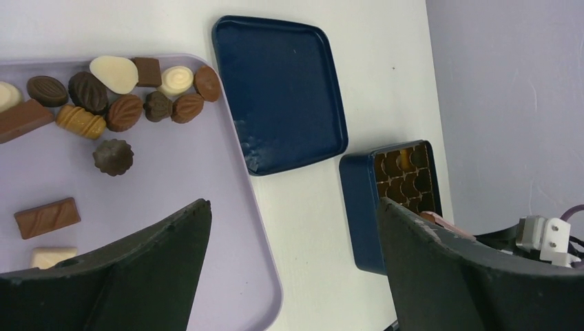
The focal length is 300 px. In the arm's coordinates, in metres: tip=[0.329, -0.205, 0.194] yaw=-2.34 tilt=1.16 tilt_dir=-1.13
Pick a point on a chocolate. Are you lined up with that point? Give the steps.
Chocolate: at (39, 220)
Going straight down, the gripper lands at: (175, 207)
Offset right in the picture ~ -0.100 m
Offset up in the picture ~ -0.010 m
Picture right, in the arm's axes = (cos(yaw), sin(yaw)) = (cos(-2.34), sin(-2.34)) = (-0.696, -0.718)
Picture up, in the arm's axes = (-sin(yaw), cos(yaw)) = (0.718, -0.696)
Move = offset right * picture right + offset up * picture up = -0.100 * (-0.696, -0.718) + (-0.010) * (0.718, -0.696) = (0.062, 0.079) m
Target = tip + move = (0.329, -0.205) + (0.062, 0.079) = (0.391, -0.126) m
Length of the move = sqrt(0.062**2 + 0.079**2) = 0.100 m
Lined up (within 0.02 m)? 0.100 >= 0.02, so no
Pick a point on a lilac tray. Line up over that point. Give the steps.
Lilac tray: at (187, 168)
Going straight down, the gripper lands at: (175, 207)
Offset right in the picture ~ 0.009 m
Offset up in the picture ~ 0.038 m
Picture right, in the arm's axes = (cos(yaw), sin(yaw)) = (cos(-2.34), sin(-2.34)) = (-0.696, -0.718)
Picture up, in the arm's axes = (-sin(yaw), cos(yaw)) = (0.718, -0.696)
Move = offset right * picture right + offset up * picture up = 0.009 * (-0.696, -0.718) + 0.038 * (0.718, -0.696) = (0.021, -0.033) m
Target = tip + move = (0.329, -0.205) + (0.021, -0.033) = (0.350, -0.238) m
Length of the move = sqrt(0.021**2 + (-0.033)**2) = 0.039 m
Lined up before moving (within 0.02 m)? 0.039 >= 0.02, so no
